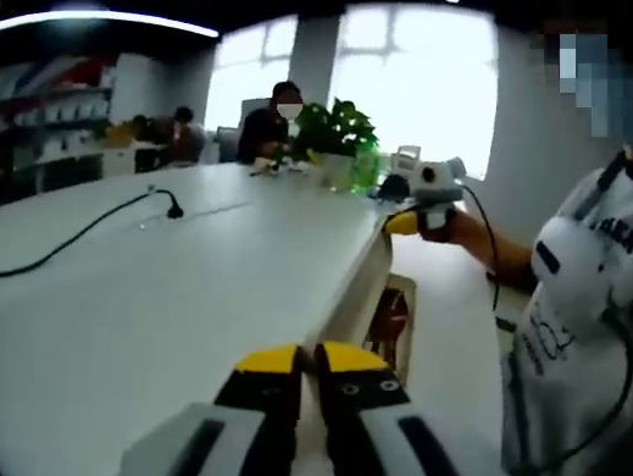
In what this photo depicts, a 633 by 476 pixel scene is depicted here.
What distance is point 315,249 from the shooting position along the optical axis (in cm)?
43.0

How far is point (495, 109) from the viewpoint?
5.692 ft

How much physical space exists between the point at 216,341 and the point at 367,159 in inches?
33.41

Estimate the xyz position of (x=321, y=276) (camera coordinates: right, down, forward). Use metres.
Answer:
(0.007, 0.053, 0.348)

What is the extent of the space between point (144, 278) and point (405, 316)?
0.316 meters

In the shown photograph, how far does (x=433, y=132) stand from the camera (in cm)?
216.4

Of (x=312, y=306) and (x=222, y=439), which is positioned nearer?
(x=222, y=439)

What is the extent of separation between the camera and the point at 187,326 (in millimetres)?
216

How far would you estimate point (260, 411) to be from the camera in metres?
0.063

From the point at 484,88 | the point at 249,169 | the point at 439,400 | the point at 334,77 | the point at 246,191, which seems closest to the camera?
the point at 439,400

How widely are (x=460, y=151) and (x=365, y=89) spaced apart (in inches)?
47.11

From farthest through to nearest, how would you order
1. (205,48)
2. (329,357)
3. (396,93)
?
(205,48), (396,93), (329,357)

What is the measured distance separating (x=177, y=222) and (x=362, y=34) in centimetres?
295.0

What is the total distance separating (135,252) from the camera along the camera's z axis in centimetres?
31.8

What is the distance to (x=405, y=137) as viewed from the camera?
2.331m

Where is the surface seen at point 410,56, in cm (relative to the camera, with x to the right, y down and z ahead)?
(97.8, -185.3, 201.2)

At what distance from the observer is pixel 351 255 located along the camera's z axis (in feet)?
1.400

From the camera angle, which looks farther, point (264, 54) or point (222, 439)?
point (264, 54)

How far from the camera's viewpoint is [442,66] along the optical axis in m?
1.883

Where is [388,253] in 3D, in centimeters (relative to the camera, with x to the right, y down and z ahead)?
(8.6, 1.8, 29.6)

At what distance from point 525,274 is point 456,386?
1.021ft

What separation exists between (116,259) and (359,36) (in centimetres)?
310.4

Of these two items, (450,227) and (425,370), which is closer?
(425,370)
